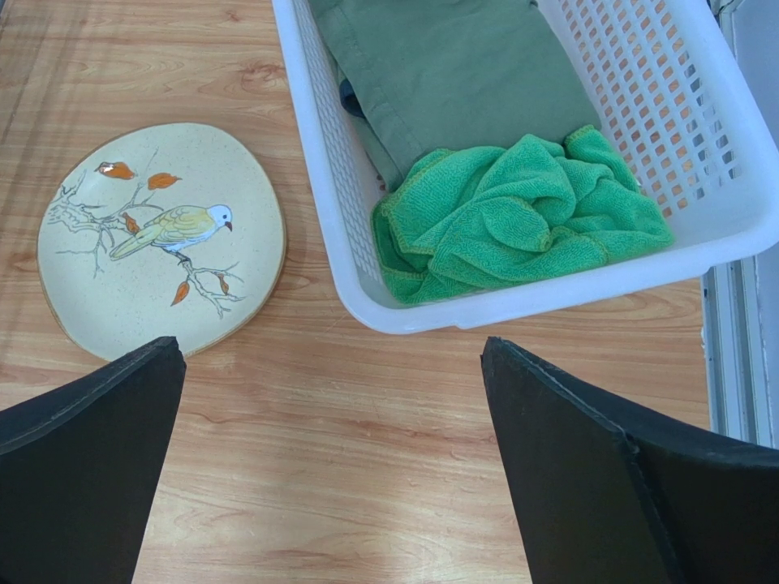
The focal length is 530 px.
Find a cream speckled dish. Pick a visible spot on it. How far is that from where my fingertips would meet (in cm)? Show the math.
Where the fingertips would meet: pixel (331, 350), depth: about 14.9 cm
Cream speckled dish: pixel (162, 236), depth: about 42.5 cm
Ahead = object depth - fingertip depth = 42.5 - 14.9 = 27.6 cm
Right of the fingertips: about -13.9 cm
Down from the fingertips: about -6.1 cm
Distance = sqrt(ahead^2 + right^2 + down^2) = sqrt(27.6^2 + (-13.9)^2 + (-6.1)^2) = 31.5 cm
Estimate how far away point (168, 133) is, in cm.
43.6
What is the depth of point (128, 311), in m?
0.409
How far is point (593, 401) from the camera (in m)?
0.094
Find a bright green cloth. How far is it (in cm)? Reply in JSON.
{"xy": [501, 217], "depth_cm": 31.9}
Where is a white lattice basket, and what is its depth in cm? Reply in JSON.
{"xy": [645, 45], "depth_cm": 36.2}
